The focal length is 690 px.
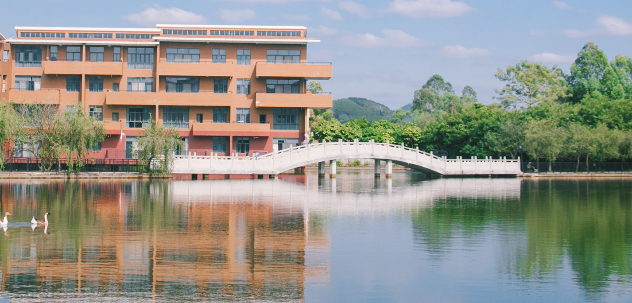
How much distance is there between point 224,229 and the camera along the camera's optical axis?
1839 cm

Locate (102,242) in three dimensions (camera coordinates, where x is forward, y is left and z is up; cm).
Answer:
(1593, 489, -207)

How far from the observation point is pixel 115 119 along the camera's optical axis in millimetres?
51542

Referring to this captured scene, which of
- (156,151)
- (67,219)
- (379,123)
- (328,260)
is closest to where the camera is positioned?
(328,260)

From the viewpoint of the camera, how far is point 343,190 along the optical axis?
35506mm

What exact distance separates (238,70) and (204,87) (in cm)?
290

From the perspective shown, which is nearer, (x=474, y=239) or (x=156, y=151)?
(x=474, y=239)

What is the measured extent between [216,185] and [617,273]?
26411 mm

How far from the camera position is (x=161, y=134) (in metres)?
41.7

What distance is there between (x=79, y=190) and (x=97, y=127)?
11.4 m

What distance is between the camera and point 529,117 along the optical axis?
5885 cm

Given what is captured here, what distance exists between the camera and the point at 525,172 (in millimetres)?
54425

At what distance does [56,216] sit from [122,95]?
31.0m

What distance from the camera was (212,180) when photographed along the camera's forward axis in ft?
139

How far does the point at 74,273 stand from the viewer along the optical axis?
12.5 metres

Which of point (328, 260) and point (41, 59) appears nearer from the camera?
point (328, 260)

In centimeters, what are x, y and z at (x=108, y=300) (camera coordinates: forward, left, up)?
(1071, 319, -229)

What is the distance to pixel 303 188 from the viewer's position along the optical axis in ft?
117

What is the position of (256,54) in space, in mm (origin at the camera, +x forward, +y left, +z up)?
(51501, 4478, 7286)

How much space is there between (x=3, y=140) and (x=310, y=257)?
83.3 feet

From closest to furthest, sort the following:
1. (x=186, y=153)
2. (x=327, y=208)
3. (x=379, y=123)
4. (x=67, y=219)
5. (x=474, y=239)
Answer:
(x=474, y=239) < (x=67, y=219) < (x=327, y=208) < (x=186, y=153) < (x=379, y=123)

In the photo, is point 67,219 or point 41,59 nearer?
point 67,219

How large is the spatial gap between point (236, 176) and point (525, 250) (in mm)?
30921
